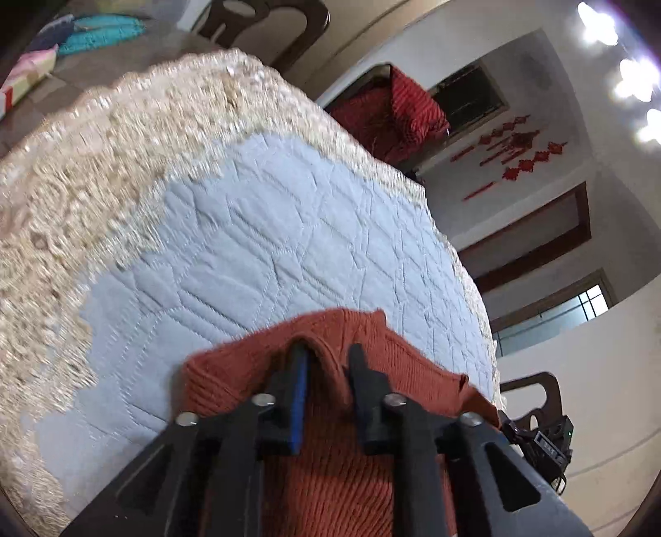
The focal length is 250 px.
### The spot at (402, 338) is it farther from camera than the spot at (495, 262)?
no

### distance camera the spot at (531, 229)
Answer in a sentence.
The distance from the camera to the spot at (531, 229) is 2114 millimetres.

### is the camera less than 2000 millimetres away from the spot at (354, 104)
yes

### From this vantage point, how far off is the spot at (285, 436)? Answer in a sentence.
The estimated depth of the spot at (285, 436) from the camera is 64 millimetres.

